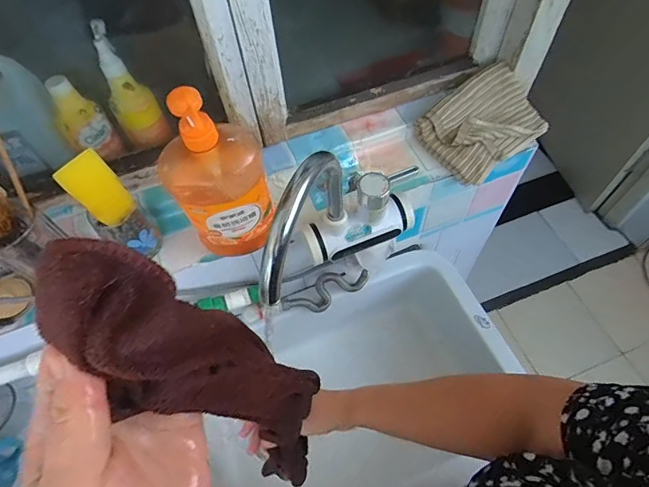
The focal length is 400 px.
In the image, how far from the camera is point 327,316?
93.5 cm

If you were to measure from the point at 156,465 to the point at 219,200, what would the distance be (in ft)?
1.076

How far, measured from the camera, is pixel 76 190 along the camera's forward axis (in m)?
0.493

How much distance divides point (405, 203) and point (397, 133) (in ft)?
0.523

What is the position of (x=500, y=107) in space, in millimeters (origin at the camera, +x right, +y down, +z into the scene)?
(299, -230, 680)

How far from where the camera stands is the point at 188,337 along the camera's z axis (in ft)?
0.577

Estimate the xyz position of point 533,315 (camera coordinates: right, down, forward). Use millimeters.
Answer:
(758, 261, 1456)

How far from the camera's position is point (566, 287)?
1495 millimetres

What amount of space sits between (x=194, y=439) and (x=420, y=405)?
11.42 inches

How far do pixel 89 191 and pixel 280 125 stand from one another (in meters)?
0.298

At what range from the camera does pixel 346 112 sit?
27.03 inches

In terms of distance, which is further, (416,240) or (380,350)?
(380,350)

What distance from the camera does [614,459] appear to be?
10.71 inches

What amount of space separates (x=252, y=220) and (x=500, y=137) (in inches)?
17.29

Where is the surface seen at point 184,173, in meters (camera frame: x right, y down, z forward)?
(-0.158, -0.079, 0.454)

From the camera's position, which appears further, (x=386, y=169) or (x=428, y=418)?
(x=386, y=169)

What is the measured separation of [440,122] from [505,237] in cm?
116.2

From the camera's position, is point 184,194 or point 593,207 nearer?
point 184,194

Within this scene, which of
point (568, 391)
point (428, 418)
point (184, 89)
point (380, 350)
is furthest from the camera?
point (380, 350)

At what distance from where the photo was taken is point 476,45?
2.271ft

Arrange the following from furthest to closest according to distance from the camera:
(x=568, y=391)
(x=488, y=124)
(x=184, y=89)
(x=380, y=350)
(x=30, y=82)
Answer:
(x=380, y=350)
(x=488, y=124)
(x=30, y=82)
(x=184, y=89)
(x=568, y=391)

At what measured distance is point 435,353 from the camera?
92.6 cm

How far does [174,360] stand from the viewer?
0.174 metres
